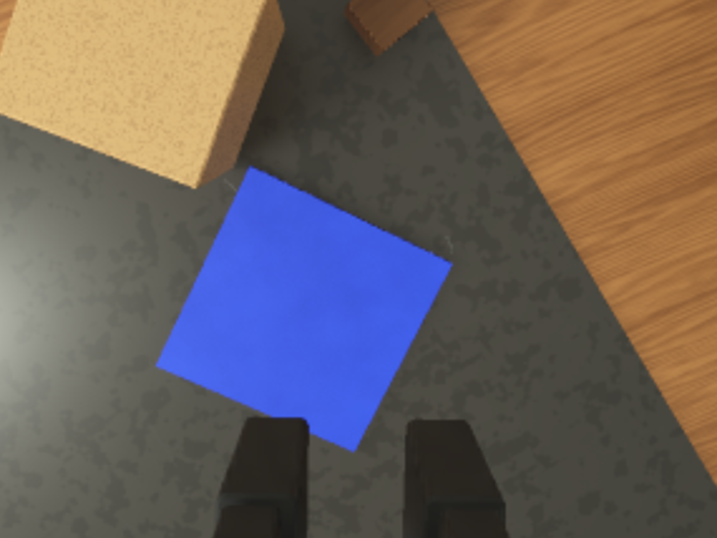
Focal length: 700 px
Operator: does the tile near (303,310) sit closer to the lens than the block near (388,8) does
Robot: Nope
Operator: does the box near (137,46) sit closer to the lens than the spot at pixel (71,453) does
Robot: Yep
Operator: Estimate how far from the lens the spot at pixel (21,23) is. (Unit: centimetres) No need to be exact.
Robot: 19 centimetres.
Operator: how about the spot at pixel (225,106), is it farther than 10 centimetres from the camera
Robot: Yep
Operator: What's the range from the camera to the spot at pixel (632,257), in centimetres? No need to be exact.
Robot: I'd say 31 centimetres.
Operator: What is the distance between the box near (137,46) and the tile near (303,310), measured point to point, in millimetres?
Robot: Estimated: 142 millimetres.
